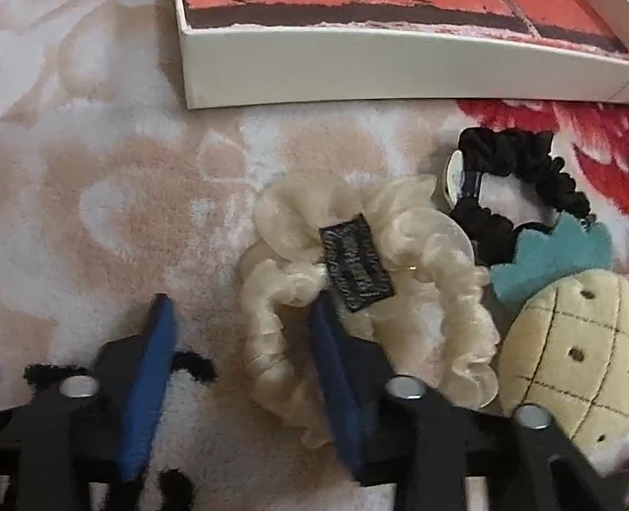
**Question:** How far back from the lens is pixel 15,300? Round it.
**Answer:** Around 11 centimeters

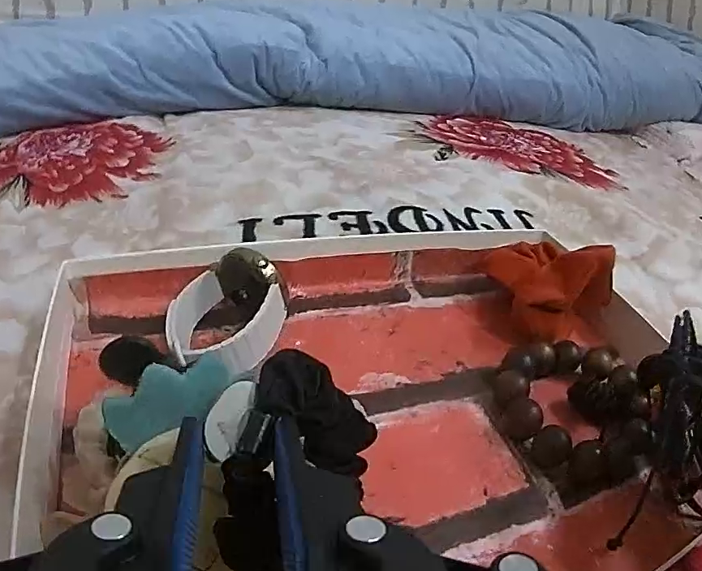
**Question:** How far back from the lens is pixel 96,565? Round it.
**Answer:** Around 6 centimeters

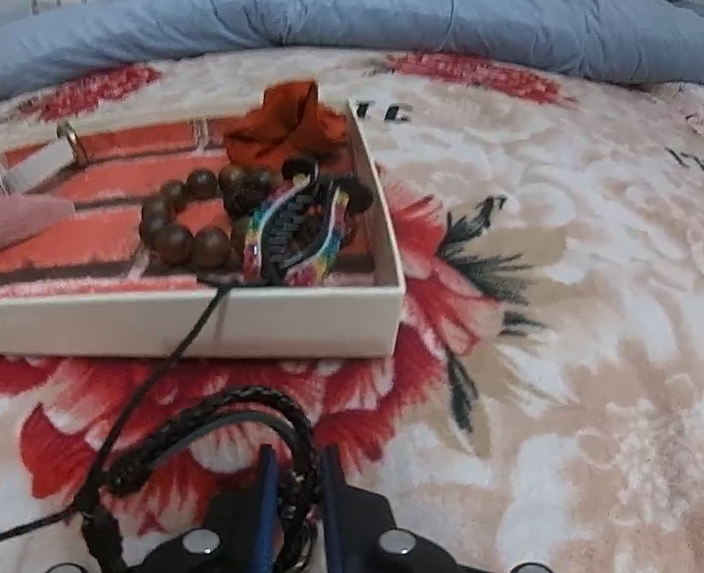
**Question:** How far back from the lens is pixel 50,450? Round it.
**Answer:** Around 13 centimeters

